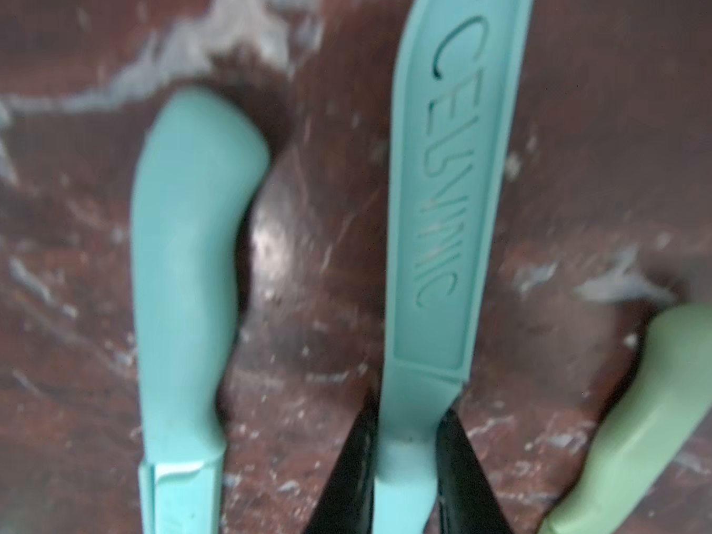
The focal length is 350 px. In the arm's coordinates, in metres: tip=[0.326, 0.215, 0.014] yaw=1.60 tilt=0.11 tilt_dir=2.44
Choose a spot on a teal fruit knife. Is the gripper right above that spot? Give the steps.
Teal fruit knife: at (467, 27)
Going straight down, the gripper lands at: (406, 426)
Gap right in the image: about 0.009 m
Gap up in the image: about 0.089 m
Image right, in the arm's axes = (cos(yaw), sin(yaw)) = (cos(1.60), sin(1.60)) = (-0.029, 1.000)
Image up, in the arm's axes = (-sin(yaw), cos(yaw)) = (-1.000, -0.029)
Move = gap right * image right + gap up * image up = 0.009 * (-0.029, 1.000) + 0.089 * (-1.000, -0.029) = (-0.089, 0.006) m
Goal = tip + move = (0.326, 0.215) + (-0.089, 0.006) = (0.237, 0.221) m
Distance to move = sqrt((-0.089)^2 + 0.006^2) = 0.089 m
Lined up (within 0.02 m)? 0.089 >= 0.02, so no
